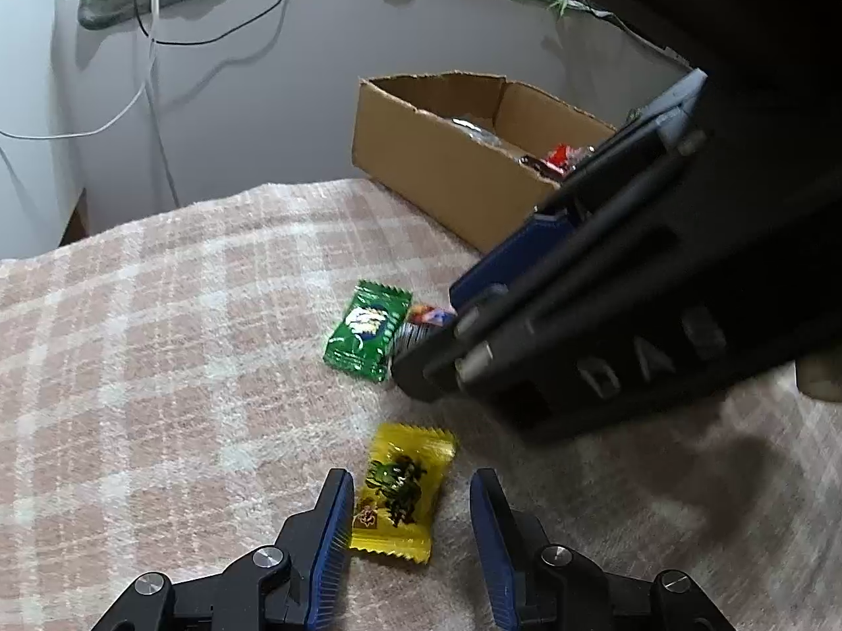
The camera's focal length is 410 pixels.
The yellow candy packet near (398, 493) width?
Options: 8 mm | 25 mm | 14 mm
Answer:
25 mm
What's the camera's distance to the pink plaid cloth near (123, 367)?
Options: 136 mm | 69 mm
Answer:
136 mm
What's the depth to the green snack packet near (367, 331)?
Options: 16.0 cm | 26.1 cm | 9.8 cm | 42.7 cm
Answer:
16.0 cm
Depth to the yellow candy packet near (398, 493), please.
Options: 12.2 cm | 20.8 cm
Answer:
12.2 cm
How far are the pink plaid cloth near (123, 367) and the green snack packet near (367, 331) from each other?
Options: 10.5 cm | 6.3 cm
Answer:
10.5 cm
